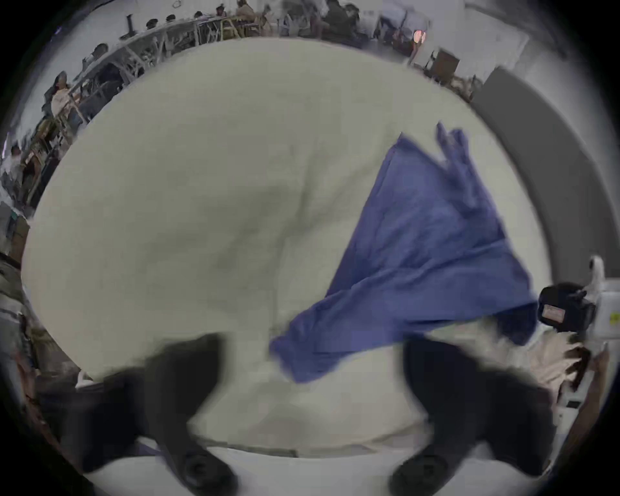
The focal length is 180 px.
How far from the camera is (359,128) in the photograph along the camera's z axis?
0.860 feet

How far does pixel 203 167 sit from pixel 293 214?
5.20 inches

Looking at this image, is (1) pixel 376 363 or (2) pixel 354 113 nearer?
(1) pixel 376 363

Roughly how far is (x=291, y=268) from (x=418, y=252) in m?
0.154

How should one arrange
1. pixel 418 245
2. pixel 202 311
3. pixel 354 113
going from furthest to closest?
pixel 354 113
pixel 418 245
pixel 202 311

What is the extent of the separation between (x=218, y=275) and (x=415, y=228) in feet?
0.767

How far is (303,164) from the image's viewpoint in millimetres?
213

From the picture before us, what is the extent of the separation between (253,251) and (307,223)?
62mm

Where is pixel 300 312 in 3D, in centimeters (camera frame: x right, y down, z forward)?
(-0.9, 5.8, 16.1)

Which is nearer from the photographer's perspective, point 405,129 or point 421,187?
point 421,187

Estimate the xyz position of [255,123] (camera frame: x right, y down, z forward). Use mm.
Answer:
(-81, -187, 227)

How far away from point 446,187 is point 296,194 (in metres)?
0.251

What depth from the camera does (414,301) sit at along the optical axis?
0.176 metres

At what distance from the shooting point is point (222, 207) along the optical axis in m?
0.177

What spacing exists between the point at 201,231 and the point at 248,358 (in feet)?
0.428

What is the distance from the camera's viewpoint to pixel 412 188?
23.0 centimetres

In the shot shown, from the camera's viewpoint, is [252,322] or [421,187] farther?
[421,187]

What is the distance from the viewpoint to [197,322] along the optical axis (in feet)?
0.454

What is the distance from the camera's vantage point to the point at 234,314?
0.486ft

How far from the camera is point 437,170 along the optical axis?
25.1cm

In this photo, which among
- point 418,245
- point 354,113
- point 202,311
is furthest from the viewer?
point 354,113

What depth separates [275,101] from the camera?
25.5 centimetres

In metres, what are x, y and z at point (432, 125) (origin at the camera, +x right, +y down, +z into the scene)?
(0.327, -0.328, 0.347)
